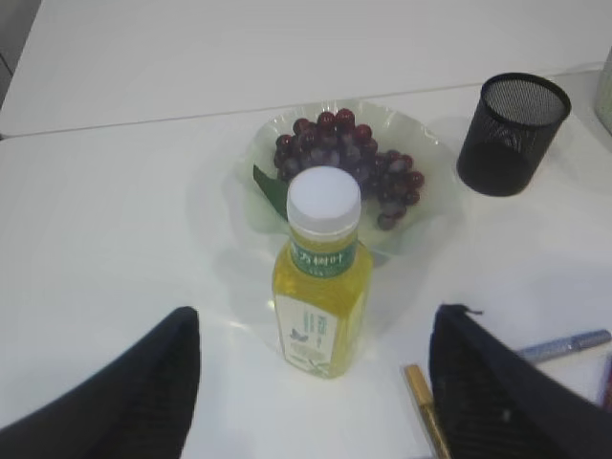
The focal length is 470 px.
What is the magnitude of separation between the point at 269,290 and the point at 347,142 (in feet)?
0.521

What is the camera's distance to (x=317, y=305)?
29.2 centimetres

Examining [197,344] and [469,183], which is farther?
[469,183]

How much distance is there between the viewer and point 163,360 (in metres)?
0.093

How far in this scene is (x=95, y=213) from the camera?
1.667 feet

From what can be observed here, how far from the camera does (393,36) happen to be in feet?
2.324

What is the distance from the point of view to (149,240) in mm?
484

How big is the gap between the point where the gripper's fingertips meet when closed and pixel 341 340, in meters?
0.218

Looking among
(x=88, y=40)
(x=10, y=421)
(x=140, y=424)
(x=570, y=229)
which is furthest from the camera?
(x=88, y=40)

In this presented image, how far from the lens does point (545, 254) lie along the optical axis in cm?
46.3

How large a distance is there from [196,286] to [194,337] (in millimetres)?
347

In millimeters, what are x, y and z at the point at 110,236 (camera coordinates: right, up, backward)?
(-203, -25, -489)

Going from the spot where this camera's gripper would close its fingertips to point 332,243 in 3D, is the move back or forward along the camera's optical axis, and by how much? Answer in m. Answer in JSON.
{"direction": "forward", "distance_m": 0.137}

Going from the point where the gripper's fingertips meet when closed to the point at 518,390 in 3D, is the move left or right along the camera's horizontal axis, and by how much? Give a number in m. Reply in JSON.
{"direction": "right", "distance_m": 0.033}

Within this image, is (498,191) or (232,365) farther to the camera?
(498,191)

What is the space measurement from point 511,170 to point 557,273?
10.9cm

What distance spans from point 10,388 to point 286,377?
9.02 inches

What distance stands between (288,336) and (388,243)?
157mm

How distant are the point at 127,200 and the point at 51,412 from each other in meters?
0.474

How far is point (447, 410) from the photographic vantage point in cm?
10.7

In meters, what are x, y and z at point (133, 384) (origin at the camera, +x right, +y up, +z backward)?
(-0.030, -0.030, -0.082)

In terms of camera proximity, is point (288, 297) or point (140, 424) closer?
point (140, 424)

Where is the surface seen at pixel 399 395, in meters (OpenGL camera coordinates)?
(0.075, -0.148, -0.383)

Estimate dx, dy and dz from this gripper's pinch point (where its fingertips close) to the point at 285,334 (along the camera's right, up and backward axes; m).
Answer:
(-0.018, -0.058, -0.229)

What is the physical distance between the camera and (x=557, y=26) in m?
0.713

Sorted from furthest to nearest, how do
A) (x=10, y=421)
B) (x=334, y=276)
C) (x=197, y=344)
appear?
(x=10, y=421)
(x=334, y=276)
(x=197, y=344)

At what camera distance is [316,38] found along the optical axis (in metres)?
0.710
